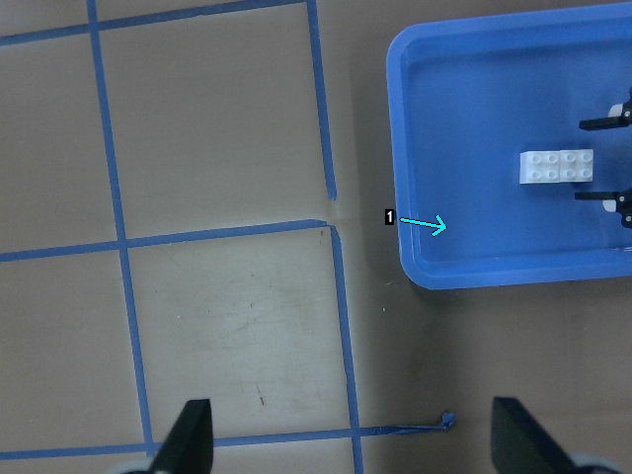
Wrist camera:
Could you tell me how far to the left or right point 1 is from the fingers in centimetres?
12.1 centimetres to the right
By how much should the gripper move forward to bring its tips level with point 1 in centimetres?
33.9 centimetres
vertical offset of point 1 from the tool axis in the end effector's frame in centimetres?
3.2 centimetres up
